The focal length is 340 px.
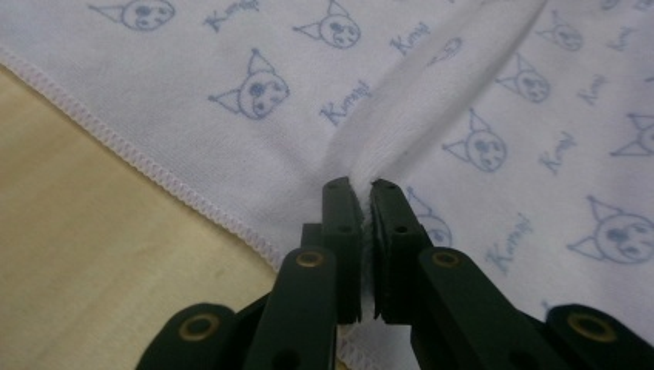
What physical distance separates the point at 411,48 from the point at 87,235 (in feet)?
0.53

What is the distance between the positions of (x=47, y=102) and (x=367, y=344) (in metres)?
0.12

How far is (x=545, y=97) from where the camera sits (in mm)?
187

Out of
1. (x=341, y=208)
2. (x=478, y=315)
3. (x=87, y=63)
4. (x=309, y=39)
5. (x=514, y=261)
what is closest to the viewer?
(x=478, y=315)

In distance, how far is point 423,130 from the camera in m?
0.14

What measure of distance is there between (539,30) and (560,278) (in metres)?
0.16

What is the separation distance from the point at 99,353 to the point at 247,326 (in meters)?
0.06

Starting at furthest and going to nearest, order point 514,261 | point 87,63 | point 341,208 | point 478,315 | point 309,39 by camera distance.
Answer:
point 309,39 → point 514,261 → point 87,63 → point 341,208 → point 478,315

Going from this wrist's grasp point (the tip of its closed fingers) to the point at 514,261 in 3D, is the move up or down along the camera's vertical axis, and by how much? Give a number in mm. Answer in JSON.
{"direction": "down", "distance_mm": 23}

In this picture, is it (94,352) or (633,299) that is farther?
(633,299)

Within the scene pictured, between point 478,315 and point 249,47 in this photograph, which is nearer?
point 478,315

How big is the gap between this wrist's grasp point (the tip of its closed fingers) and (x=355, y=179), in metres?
0.01

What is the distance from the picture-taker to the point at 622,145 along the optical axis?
0.18m

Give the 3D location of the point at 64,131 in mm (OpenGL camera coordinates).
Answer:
(-76, 16, -96)

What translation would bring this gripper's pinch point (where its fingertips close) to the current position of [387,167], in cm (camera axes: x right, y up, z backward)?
(1.2, 1.4, -0.6)

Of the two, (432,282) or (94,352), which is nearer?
(432,282)

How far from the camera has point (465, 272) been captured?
6.6 cm

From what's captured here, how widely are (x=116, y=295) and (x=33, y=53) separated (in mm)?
80

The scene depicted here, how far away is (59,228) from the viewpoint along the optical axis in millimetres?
100

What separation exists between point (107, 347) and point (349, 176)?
8.7 cm

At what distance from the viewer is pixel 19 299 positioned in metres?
0.09

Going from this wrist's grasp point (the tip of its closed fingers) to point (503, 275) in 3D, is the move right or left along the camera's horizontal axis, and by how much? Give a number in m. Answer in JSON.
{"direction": "right", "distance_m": 0.059}

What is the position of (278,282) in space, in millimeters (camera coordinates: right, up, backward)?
(-9, -18, -63)

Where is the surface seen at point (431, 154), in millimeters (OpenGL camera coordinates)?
(45, 13, -144)

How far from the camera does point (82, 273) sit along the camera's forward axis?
97 mm

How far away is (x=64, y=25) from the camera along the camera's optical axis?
117mm

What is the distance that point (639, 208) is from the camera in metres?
0.17
